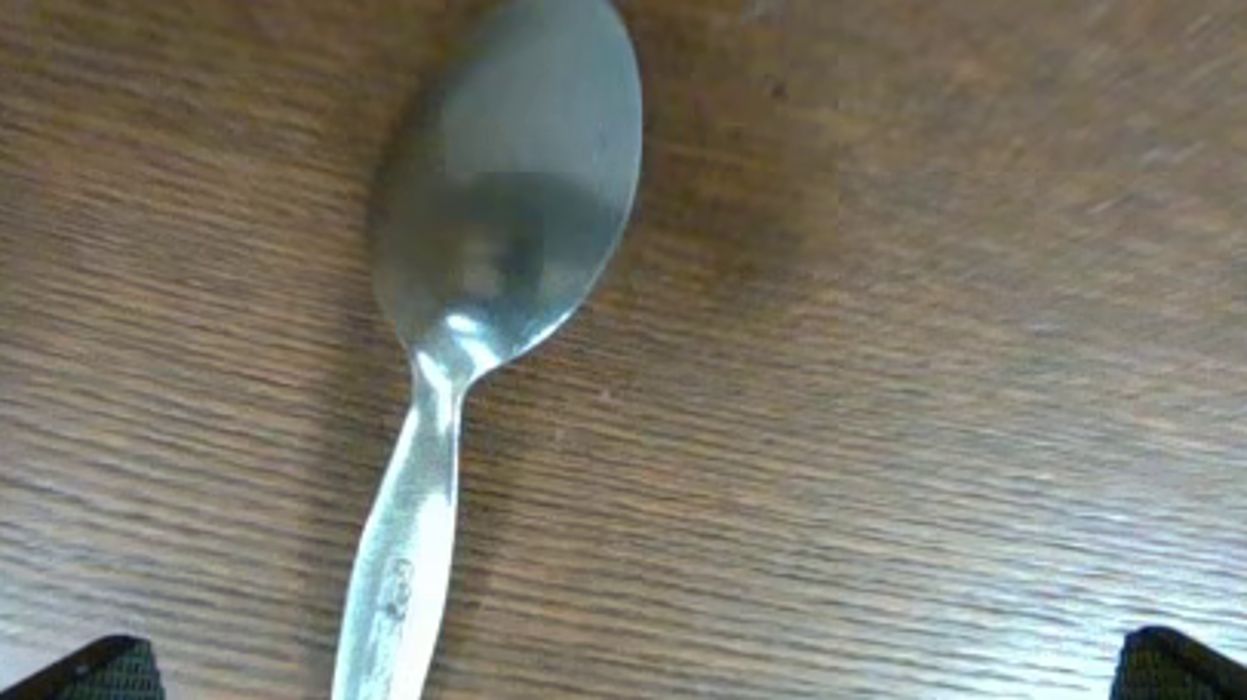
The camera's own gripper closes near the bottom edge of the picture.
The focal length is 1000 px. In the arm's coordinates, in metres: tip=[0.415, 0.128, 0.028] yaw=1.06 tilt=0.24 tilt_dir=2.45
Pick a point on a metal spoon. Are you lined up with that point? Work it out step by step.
Metal spoon: at (514, 158)
Spot straight below the gripper: (624, 527)
Gap right in the picture ≈ -0.013 m
Gap up in the picture ≈ 0.049 m
Picture right, in the arm's axes = (cos(yaw), sin(yaw)) = (cos(1.06), sin(1.06)) = (0.489, 0.872)
Picture up, in the arm's axes = (-sin(yaw), cos(yaw)) = (-0.872, 0.489)
Move = gap right × picture right + gap up × picture up = -0.013 × (0.489, 0.872) + 0.049 × (-0.872, 0.489) = (-0.049, 0.013) m
New position = tip + move = (0.415, 0.128) + (-0.049, 0.013) = (0.366, 0.141) m
Length of the move = √((-0.049)² + 0.013²) = 0.051 m
Lined up (within 0.02 m)? 0.051 ≥ 0.02, so no
